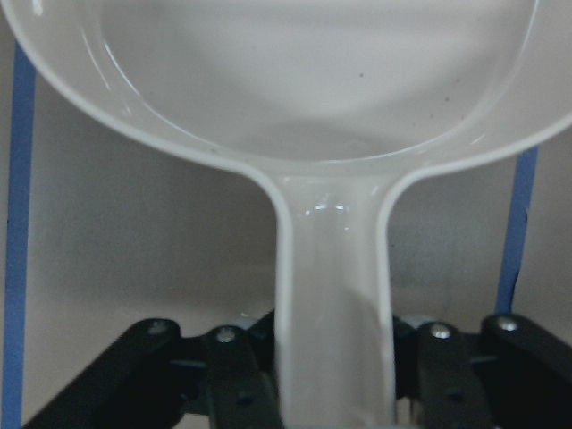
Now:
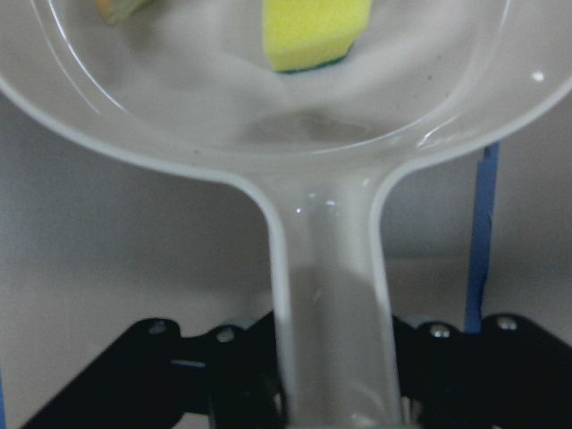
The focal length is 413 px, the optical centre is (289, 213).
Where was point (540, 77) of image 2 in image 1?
out of view
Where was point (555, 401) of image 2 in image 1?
on the gripper
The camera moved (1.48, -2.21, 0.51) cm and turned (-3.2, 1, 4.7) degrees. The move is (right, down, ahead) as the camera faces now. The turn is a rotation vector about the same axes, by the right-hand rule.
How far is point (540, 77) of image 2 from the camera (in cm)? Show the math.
Same point in image 1: out of view, so can't triangulate
Estimated depth ≈ 16.1 cm
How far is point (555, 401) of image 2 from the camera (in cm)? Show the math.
Same point in image 1: it moves with the camera, so can't triangulate
Estimated depth ≈ 8.8 cm
